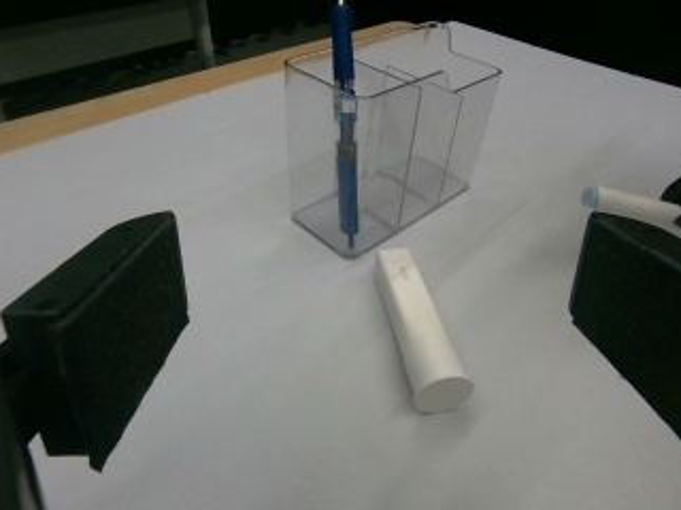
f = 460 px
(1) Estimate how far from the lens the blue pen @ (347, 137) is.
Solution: 22.6 centimeters
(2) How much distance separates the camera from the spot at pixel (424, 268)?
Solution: 27.6 centimeters
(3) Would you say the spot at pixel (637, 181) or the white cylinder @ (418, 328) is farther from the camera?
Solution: The spot at pixel (637, 181)
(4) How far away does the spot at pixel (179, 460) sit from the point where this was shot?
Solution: 18.7 centimeters
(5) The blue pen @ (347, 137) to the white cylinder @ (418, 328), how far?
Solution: 9.8 centimeters
